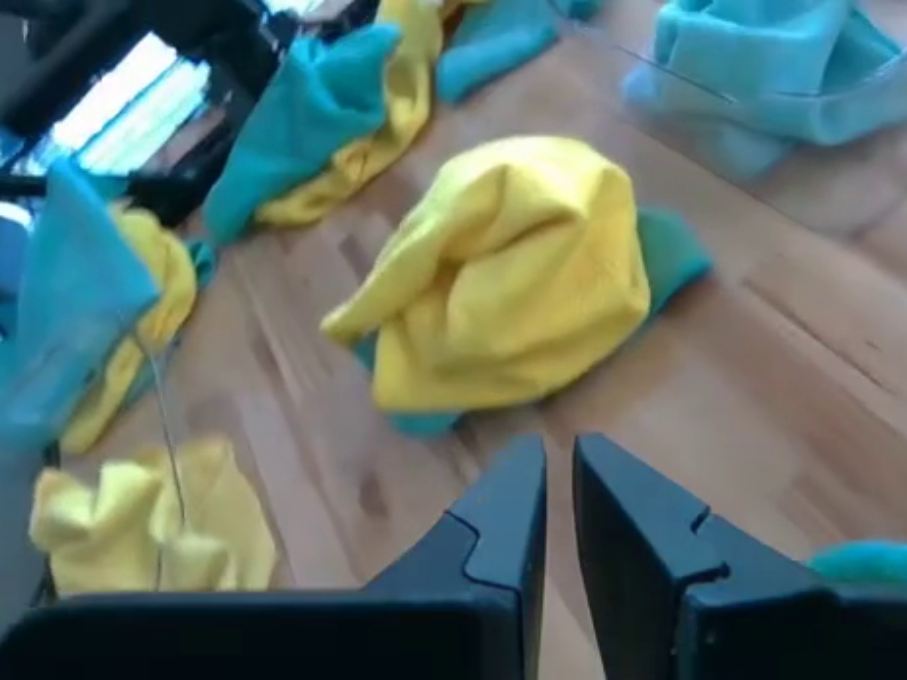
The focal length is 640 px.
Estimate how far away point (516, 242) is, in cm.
32.0
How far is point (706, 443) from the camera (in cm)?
31.2
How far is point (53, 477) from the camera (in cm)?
39.6
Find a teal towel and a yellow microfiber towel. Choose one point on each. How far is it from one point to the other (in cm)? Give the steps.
Teal towel: pixel (322, 104), depth ≈ 53.2 cm
Yellow microfiber towel: pixel (500, 300), depth ≈ 31.0 cm
Gap in the image plane ≈ 23.7 cm
Depth gap = 53.2 − 31.0 = 22.2 cm
Total distance = √(gap in the image plane² + depth gap²) = √(23.7² + 22.2²) = 32.5 cm
